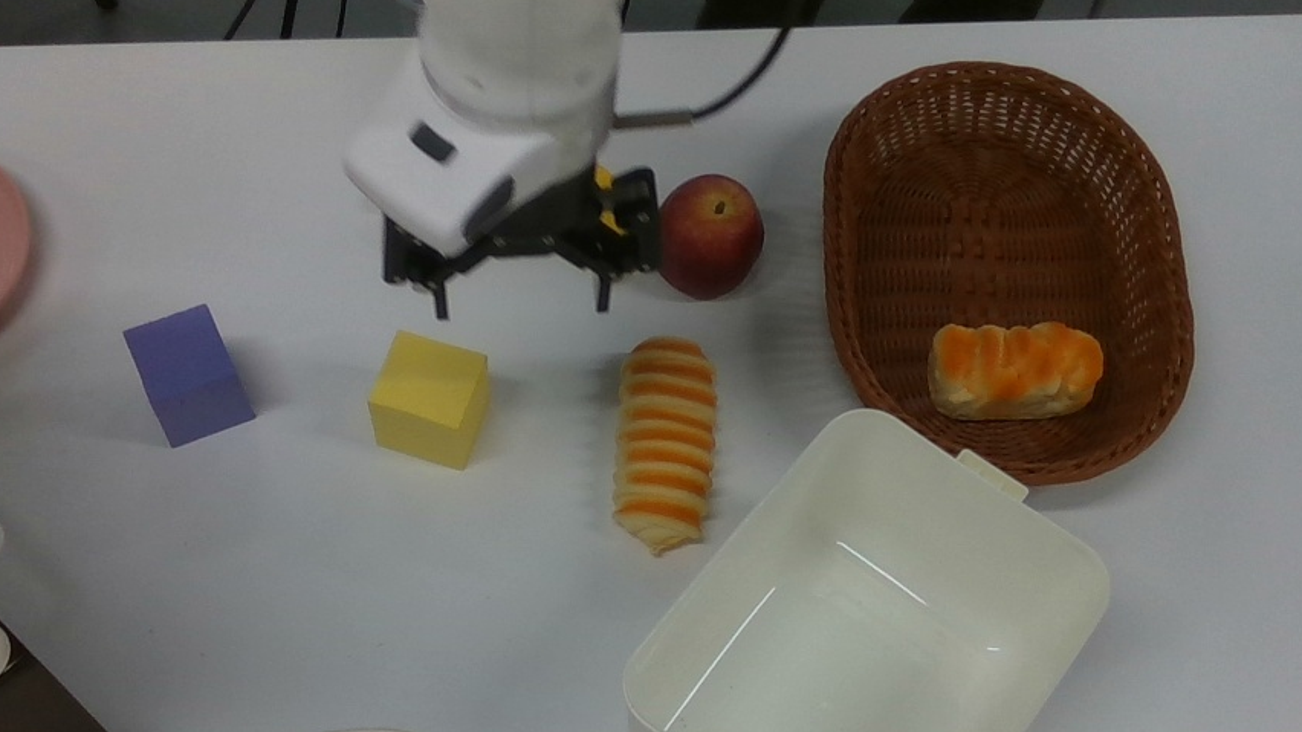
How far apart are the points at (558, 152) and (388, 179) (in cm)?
7.6
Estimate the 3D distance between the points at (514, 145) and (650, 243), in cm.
16.1
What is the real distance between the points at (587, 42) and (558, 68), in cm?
1.6
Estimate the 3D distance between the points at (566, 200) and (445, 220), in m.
0.091
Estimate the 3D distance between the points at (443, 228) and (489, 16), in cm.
9.3
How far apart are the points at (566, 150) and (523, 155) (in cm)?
2.6
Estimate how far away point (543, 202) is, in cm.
64.5
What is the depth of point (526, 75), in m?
0.556
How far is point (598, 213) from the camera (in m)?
0.699
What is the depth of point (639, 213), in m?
0.698
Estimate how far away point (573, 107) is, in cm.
57.8
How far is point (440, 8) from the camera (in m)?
0.534
